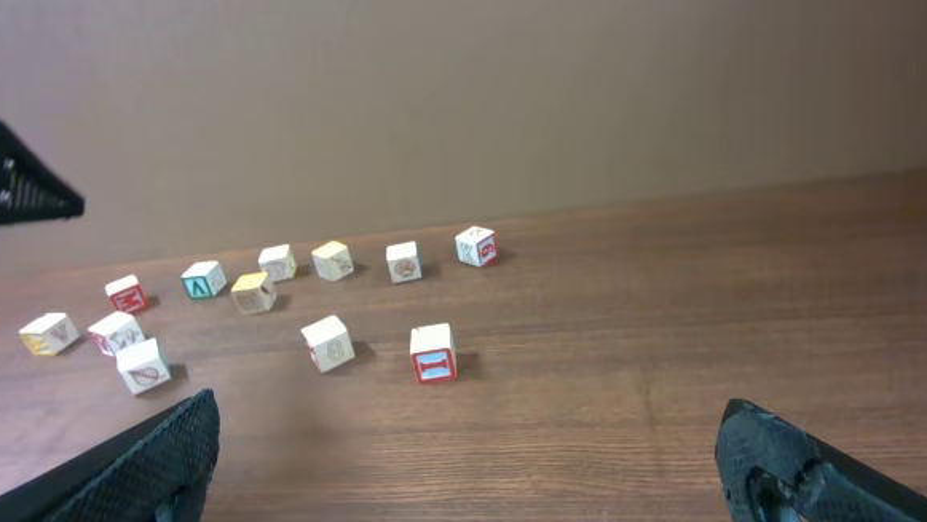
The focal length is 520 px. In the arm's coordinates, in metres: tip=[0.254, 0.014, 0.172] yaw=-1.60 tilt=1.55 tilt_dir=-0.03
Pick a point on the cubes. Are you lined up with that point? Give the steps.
Cubes: pixel (433, 353)
Where the gripper would land if lowered vertically: below the picture
Gap right in the picture ~ -0.051 m
Gap up in the picture ~ 0.230 m
Picture right, in the arm's axes = (cos(yaw), sin(yaw)) = (cos(-1.60), sin(-1.60)) = (-0.029, -1.000)
Picture up, in the arm's axes = (-sin(yaw), cos(yaw)) = (1.000, -0.029)
Move = gap right * picture right + gap up * picture up = -0.051 * (-0.029, -1.000) + 0.230 * (1.000, -0.029) = (0.231, 0.044) m
New position = tip + move = (0.254, 0.014) + (0.231, 0.044) = (0.485, 0.058) m
Length of the move = sqrt(0.231**2 + 0.044**2) = 0.235 m
Lined up (within 0.02 m)? 0.235 >= 0.02, so no
